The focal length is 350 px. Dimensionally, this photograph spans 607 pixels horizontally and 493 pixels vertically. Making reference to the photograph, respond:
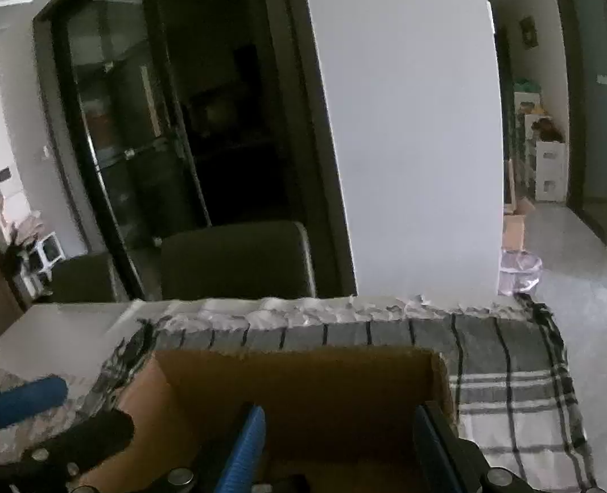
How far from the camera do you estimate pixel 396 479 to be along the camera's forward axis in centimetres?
24.9

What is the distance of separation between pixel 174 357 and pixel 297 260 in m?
0.39

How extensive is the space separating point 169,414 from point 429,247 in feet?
3.85

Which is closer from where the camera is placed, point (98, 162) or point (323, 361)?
point (323, 361)

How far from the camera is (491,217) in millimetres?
1148

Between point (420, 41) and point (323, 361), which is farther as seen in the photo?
point (420, 41)

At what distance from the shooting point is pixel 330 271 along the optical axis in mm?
1529

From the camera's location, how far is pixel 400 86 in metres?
1.06

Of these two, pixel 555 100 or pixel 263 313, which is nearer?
pixel 263 313

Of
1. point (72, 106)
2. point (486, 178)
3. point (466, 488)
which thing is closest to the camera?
point (466, 488)

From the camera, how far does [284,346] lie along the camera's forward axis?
0.48 meters

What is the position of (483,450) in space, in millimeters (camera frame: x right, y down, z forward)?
(170, 187, 257)

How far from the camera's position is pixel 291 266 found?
24.95 inches

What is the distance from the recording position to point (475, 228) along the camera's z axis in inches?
46.66

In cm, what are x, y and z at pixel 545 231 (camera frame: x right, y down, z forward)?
(180.9, -20.0, 220.6)

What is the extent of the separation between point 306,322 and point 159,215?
146.6 centimetres

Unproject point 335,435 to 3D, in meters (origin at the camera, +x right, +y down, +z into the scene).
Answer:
(0.025, 0.155, 0.259)

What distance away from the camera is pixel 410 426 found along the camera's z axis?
0.24 metres

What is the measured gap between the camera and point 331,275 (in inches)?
60.50

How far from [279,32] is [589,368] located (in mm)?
1858

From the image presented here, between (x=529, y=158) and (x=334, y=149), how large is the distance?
2591mm

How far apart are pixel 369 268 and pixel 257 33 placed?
1125 mm

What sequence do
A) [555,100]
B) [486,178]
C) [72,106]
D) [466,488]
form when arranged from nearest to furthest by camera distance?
[466,488] → [486,178] → [72,106] → [555,100]
